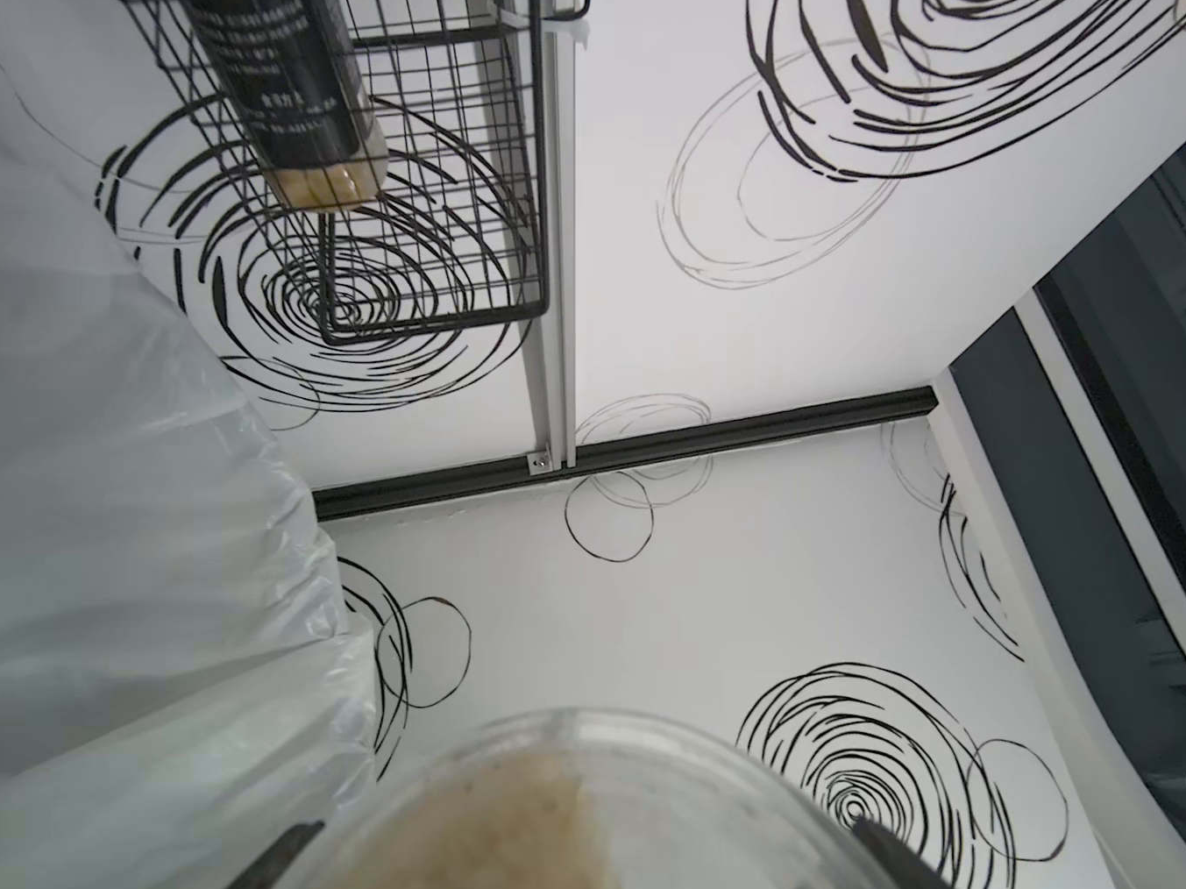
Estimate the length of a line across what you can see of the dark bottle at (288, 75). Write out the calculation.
True span ≈ 3.4 cm
Opposite edges: (232, 103), (350, 45)
Apparent span = sqrt((350 - 232)^2 + (103 - 45)^2) = 131 px
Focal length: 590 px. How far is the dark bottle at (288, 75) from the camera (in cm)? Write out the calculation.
Distance = focal length * true span / apparent span = 590 * 3.4 / 131 = 15.3 cm
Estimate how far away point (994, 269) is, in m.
0.590
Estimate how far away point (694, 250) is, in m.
0.489
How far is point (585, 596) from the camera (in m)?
0.735
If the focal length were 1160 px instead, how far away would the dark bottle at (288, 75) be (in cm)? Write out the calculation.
Distance = focal length * true span / apparent span = 1160 * 3.4 / 131 = 30.1 cm
